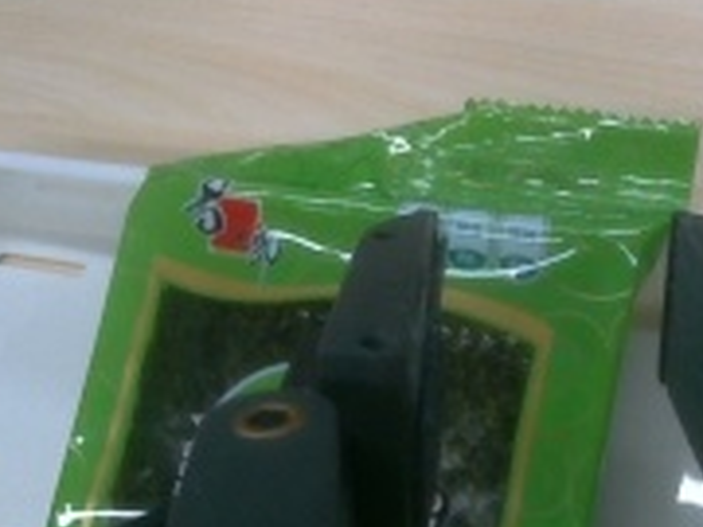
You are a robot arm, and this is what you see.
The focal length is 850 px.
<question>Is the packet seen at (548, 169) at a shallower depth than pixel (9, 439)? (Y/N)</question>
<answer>Y</answer>
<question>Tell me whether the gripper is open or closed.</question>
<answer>The gripper is open, with a wide gap between its dark fingers.</answer>
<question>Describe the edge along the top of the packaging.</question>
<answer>The top edge has a zigzag, saw-toothed cut.</answer>
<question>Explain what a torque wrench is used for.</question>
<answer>A torque wrench is used to tighten bolts or nuts to a specific torque.</answer>
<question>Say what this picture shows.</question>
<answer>A dark gripper is positioned over a shiny green packet with a dark middle panel, with a pale wood-grain surface behind it.</answer>
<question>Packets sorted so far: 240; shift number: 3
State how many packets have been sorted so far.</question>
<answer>240 packets have been sorted so far.</answer>
